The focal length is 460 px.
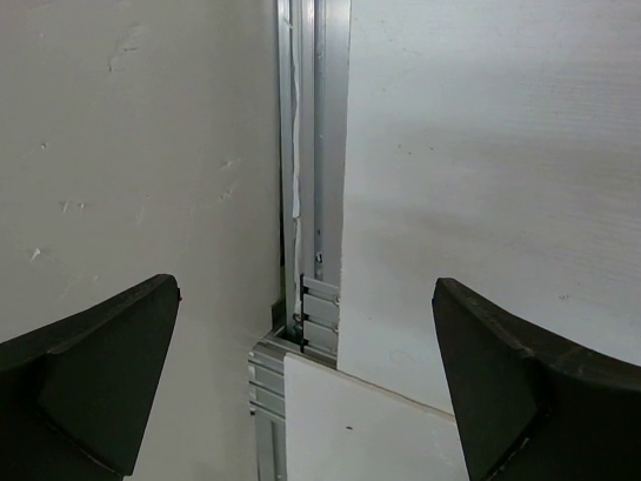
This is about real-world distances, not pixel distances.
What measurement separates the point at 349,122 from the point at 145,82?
131mm

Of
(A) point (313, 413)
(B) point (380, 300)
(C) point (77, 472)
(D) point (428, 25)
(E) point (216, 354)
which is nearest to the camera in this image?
(C) point (77, 472)

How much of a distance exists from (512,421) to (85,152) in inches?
9.36

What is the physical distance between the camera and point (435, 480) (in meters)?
0.39

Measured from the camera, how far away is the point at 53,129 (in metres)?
0.22

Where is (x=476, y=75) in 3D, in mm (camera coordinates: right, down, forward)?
(89, -94, 260)

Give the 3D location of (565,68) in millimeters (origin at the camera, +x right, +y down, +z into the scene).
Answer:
(128, -90, 238)

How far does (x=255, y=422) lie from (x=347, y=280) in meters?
0.24

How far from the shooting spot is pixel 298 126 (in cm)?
36.8

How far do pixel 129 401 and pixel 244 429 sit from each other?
40.7 cm

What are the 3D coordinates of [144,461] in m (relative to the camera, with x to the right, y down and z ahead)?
(-0.134, 0.167, 0.348)

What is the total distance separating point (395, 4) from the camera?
0.877ft

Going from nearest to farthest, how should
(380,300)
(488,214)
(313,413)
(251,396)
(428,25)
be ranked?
(428,25) → (488,214) → (380,300) → (313,413) → (251,396)

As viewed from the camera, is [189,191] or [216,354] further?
[216,354]

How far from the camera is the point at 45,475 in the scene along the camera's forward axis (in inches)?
3.23

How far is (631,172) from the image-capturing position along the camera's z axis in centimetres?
24.1

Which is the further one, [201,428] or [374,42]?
[201,428]

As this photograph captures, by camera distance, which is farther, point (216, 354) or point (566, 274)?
point (216, 354)

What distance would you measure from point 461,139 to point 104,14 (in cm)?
20.9

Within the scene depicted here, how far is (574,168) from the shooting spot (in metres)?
0.25

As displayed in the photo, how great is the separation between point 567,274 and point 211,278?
25.6cm

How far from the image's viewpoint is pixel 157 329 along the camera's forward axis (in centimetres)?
13.4

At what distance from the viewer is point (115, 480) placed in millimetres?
110
